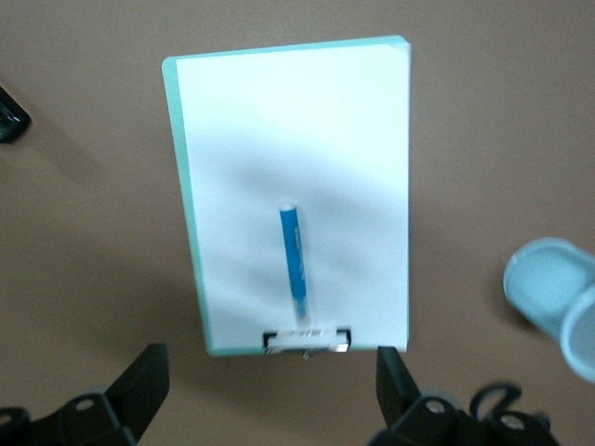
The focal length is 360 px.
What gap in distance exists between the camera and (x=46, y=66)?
333 mm

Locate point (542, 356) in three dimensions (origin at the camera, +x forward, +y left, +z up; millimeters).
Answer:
(389, -265, -144)

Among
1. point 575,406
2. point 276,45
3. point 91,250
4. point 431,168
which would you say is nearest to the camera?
point 276,45

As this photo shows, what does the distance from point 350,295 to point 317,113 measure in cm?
18.6

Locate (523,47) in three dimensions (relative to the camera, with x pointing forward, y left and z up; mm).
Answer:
(316, -199, 157)

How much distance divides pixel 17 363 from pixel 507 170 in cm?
57.3

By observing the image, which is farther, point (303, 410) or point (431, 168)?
point (303, 410)

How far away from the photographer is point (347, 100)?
0.331 meters

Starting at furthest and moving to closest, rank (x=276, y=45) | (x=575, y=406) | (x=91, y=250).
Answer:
(x=575, y=406) → (x=91, y=250) → (x=276, y=45)

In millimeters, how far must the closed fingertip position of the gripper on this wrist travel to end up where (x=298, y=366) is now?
259

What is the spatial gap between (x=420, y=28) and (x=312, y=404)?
1.329ft

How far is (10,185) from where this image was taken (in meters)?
0.362

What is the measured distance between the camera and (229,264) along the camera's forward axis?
1.224ft

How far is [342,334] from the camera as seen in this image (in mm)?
385

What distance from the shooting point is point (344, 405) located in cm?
41.3

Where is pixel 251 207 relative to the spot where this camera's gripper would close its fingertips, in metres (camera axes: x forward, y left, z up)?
(0.194, 0.037, 0.077)

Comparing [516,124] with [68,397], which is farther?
[68,397]

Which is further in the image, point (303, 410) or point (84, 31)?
point (303, 410)

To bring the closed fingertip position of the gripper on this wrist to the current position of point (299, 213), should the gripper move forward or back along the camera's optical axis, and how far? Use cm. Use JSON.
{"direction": "forward", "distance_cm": 19.4}

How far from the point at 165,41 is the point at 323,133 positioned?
16.6cm

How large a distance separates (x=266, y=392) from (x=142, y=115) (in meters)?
0.326

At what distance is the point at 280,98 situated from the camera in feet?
1.090

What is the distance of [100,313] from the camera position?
0.395m

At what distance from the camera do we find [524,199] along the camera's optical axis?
1.142ft

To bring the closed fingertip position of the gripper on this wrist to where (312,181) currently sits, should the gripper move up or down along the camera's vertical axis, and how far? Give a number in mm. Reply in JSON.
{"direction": "up", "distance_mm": 101}

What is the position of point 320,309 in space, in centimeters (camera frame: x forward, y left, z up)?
(38.1, -2.2, -9.0)

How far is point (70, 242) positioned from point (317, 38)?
1.058 ft
